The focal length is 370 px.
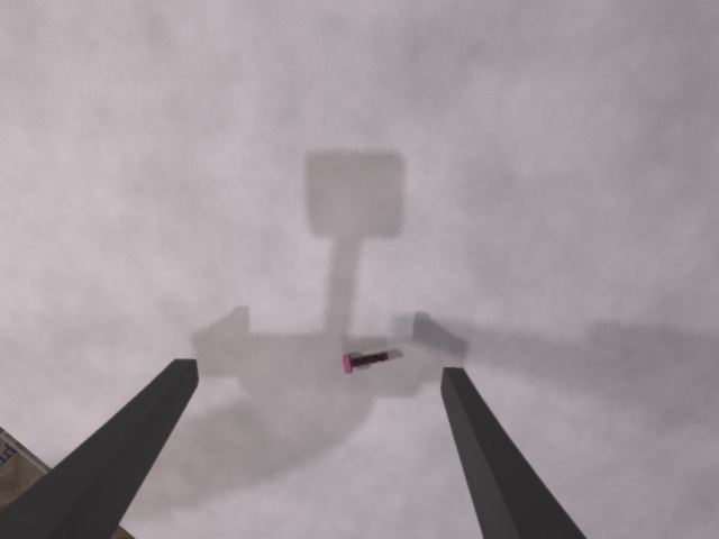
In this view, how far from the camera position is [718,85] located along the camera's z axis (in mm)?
184

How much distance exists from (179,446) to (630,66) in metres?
0.337

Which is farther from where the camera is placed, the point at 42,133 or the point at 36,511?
the point at 42,133

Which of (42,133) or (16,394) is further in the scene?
(16,394)

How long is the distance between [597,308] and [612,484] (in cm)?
14.1

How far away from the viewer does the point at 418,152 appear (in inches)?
7.55

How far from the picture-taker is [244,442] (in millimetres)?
246

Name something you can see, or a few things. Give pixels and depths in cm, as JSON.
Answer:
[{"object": "bolt", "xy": [362, 361], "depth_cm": 22.0}]

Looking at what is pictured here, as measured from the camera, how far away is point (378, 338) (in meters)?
0.224

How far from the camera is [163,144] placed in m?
0.188

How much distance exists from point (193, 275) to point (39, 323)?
0.097m

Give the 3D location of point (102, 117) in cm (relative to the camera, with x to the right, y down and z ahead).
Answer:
(-12.7, -7.5, 18.4)

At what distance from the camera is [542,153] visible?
19.3cm

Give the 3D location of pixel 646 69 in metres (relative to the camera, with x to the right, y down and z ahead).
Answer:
(0.140, -0.098, 0.182)

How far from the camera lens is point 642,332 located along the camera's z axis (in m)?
0.226

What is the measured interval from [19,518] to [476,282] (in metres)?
0.199

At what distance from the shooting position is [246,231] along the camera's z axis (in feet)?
0.666

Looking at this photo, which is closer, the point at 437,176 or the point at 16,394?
the point at 437,176
